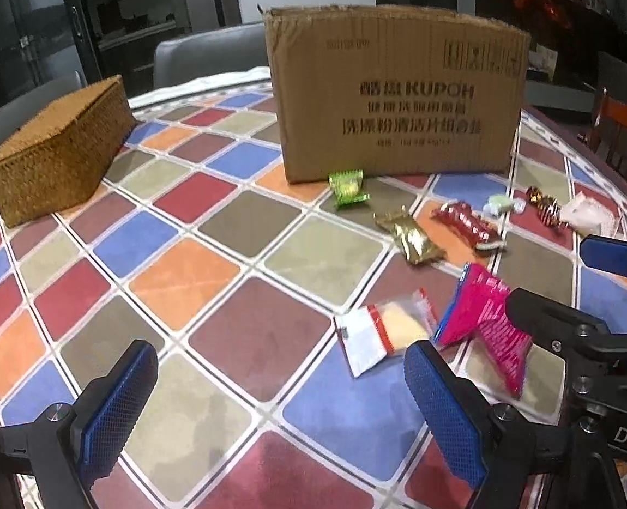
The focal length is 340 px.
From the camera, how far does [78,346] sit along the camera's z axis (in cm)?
18.8

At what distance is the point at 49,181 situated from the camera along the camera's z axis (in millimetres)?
285

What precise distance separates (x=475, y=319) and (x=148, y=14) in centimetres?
386.9

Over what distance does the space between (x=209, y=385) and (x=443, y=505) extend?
0.142 m

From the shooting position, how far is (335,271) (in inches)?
8.99

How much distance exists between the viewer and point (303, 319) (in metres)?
0.202

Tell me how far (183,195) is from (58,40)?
10.866 ft

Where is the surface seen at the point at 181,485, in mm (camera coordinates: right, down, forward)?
(-63, 118, 130)

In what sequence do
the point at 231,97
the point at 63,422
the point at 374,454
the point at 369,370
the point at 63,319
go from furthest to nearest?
the point at 231,97 → the point at 63,319 → the point at 369,370 → the point at 374,454 → the point at 63,422

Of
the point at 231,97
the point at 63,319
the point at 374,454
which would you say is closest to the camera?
the point at 374,454

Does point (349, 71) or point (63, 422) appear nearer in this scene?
point (63, 422)

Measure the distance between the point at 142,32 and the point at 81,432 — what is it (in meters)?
3.583

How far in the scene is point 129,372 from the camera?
0.276 ft

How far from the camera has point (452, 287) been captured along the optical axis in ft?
0.699

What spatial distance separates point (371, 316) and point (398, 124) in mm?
168

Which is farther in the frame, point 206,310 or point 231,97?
point 231,97

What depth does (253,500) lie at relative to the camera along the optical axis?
12.7cm

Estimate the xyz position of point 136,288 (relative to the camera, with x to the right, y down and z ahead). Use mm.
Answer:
(-132, 26, 225)

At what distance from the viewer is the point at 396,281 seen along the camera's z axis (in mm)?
220

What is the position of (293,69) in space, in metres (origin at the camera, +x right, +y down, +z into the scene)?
(-0.012, -0.138, 0.224)

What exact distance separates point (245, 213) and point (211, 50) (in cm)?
58.4

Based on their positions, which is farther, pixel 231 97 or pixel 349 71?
pixel 231 97

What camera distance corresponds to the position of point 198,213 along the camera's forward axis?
11.21 inches
